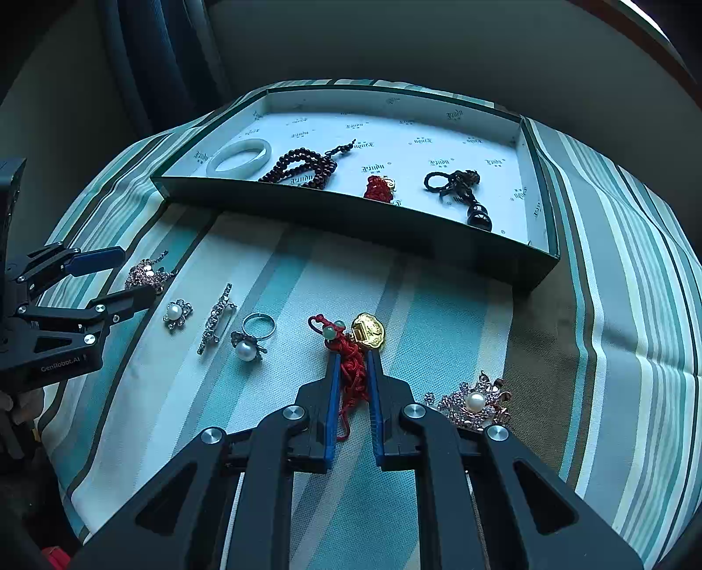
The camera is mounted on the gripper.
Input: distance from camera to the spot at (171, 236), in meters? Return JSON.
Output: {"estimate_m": 0.188}
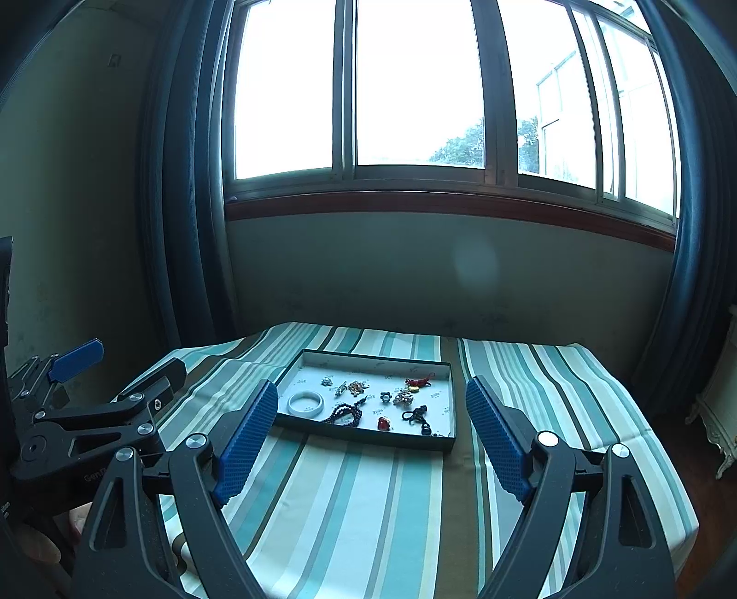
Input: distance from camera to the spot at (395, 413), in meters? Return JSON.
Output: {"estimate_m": 0.484}
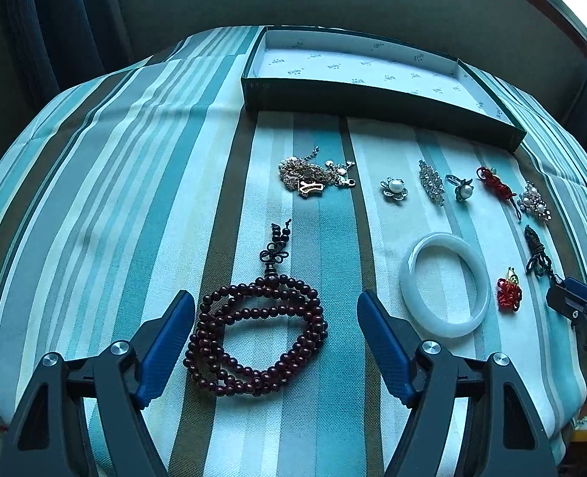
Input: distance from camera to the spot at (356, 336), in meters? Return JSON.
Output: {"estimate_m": 0.131}
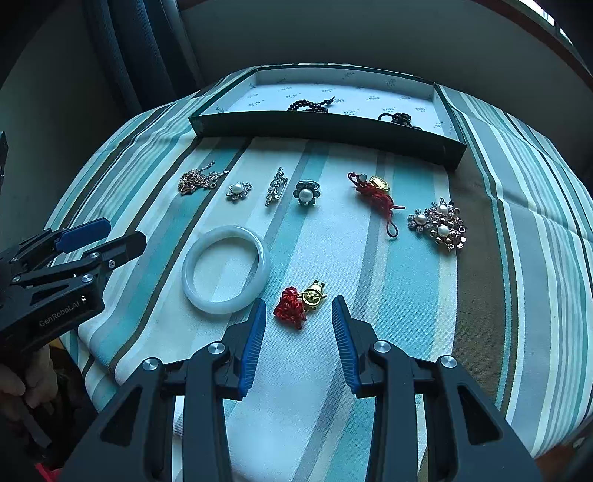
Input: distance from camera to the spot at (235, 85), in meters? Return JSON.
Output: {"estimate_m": 0.302}
